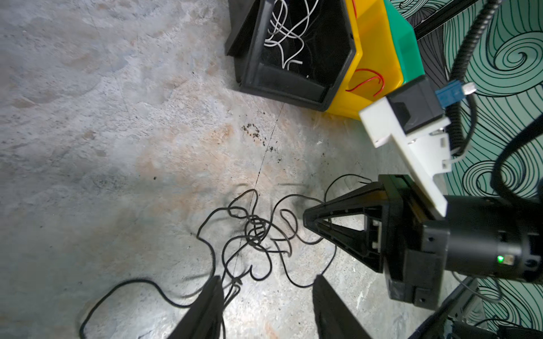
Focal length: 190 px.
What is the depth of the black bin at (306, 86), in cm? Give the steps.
True size ≈ 13.6 cm
Opposite edges: (228, 55), (354, 55)
Size in pixels = 354 − 228 = 126 px
Depth = focal length × true size / size in pixels = 190 × 13.6 / 126 = 20.5 cm
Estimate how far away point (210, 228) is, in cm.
16.5
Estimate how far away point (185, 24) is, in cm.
18.7
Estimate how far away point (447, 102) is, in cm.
12.5
